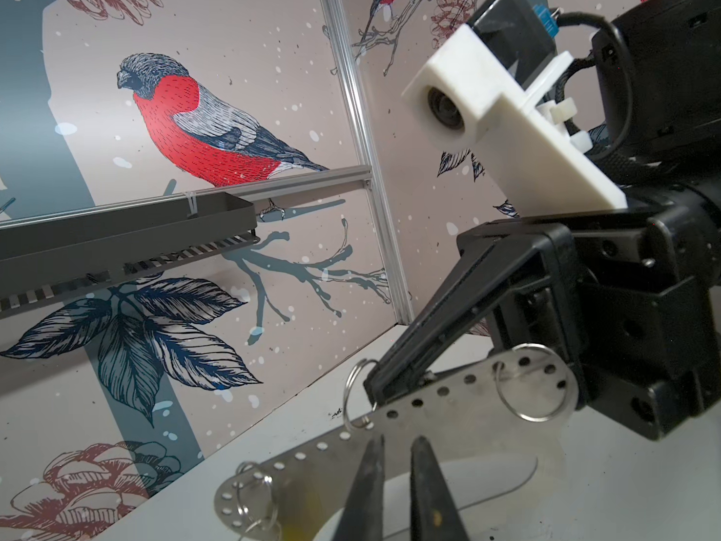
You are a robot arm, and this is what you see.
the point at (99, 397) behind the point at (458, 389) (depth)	0.452 m.
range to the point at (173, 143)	0.641 m.
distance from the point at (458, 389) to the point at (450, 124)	0.094 m.
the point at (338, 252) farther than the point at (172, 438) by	0.242 m.
